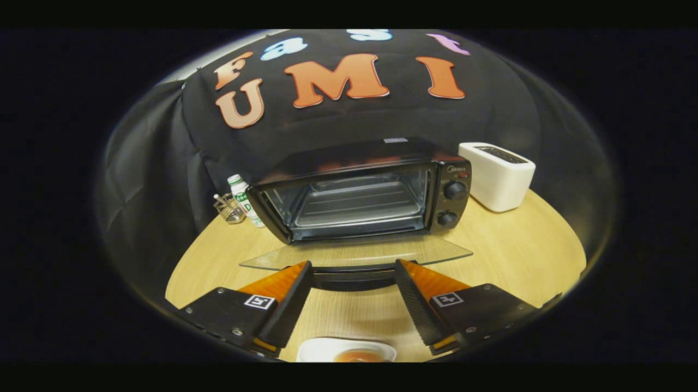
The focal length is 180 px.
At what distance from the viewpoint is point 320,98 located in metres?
0.500

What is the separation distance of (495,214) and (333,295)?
0.390m

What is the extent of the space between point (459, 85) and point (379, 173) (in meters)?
0.560

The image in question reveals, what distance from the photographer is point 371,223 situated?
30.4 cm

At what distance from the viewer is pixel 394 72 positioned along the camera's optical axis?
414 mm

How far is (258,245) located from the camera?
0.413 m

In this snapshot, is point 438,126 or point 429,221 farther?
point 438,126

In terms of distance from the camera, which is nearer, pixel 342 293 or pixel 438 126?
pixel 342 293

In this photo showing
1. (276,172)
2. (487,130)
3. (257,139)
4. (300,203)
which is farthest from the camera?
(257,139)

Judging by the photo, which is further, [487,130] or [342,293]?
[487,130]

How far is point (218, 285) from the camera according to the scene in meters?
0.289

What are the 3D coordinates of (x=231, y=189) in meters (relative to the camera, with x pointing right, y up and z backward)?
(-0.320, 0.042, -0.389)

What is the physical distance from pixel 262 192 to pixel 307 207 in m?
0.131

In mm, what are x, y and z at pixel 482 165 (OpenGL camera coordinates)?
(289, 96, -317)

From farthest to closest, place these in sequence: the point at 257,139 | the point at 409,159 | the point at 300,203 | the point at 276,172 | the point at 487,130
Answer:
the point at 257,139
the point at 487,130
the point at 300,203
the point at 276,172
the point at 409,159

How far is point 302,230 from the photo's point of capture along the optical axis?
326mm

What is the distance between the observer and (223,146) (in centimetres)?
65.1

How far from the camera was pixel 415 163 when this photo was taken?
0.235 metres

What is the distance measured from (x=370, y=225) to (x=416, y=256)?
0.349ft

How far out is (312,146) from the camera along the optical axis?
628 mm

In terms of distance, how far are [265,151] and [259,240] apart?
446mm

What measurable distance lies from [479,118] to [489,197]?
16.24 inches

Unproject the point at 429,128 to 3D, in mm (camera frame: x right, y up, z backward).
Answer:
(264, 299, -535)
